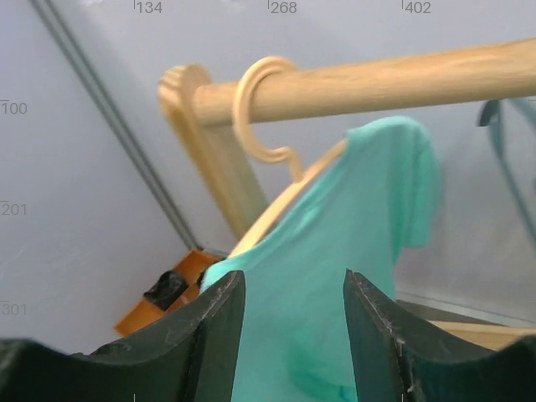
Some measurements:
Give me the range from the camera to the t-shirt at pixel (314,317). Roughly 35.8 cm.
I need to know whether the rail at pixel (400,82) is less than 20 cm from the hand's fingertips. Yes.
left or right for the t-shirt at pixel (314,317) Right.
